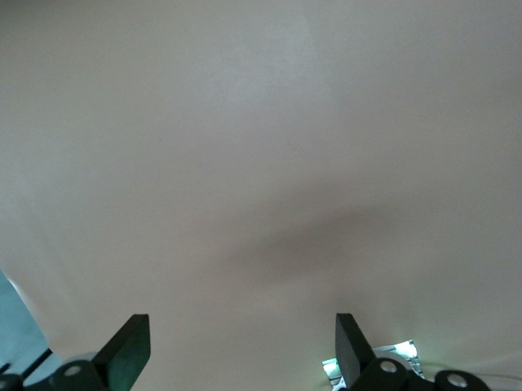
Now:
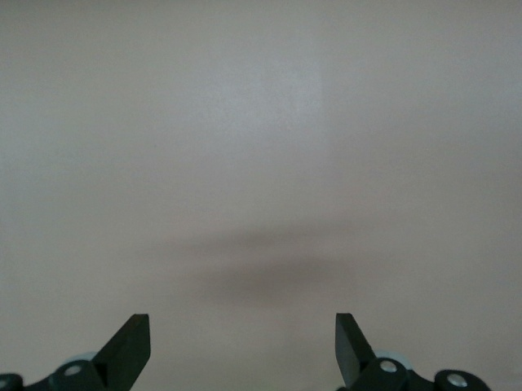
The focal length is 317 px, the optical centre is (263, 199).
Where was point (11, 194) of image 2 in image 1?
[49, 218]
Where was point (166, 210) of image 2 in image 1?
[188, 199]
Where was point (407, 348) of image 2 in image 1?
[465, 282]
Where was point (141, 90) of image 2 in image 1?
[131, 88]
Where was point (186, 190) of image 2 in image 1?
[201, 175]
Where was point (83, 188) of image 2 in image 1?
[107, 197]
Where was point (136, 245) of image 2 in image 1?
[170, 239]
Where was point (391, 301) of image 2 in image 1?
[437, 239]
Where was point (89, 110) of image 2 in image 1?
[90, 122]
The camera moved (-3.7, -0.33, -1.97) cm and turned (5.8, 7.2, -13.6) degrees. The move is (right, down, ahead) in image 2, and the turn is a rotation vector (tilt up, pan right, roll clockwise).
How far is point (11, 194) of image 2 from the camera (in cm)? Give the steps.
Match in image 1: (49, 218)
Lens distortion: small
With the camera's turn undone = (49, 218) rotated by (-5.8, -7.2, 13.6) degrees = (-18, 192)
Disparity in x = -18 - 11 = -29 px
Pixels from centre = -18 - 263 = -281 px
Depth = (focal length × move right - pixels from centre × move ahead) / disparity = (317 × (-3.7) - (-281) × (-1.97)) / (-29) = (-1172.9 - 553.57) / (-29) = -1726.47 / (-29) = 59.5 cm
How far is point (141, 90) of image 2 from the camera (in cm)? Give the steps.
Match in image 1: (131, 88)
Lens distortion: small
With the camera's turn undone = (131, 88) rotated by (-5.8, -7.2, 13.6) degrees = (115, 85)
Disparity in x = 115 - 141 = -26 px
Pixels from centre = 115 - 263 = -148 px
Depth = (focal length × move right - pixels from centre × move ahead) / disparity = (317 × (-3.7) - (-148) × (-1.97)) / (-26) = (-1172.9 - 291.56) / (-26) = -1464.46 / (-26) = 56.3 cm
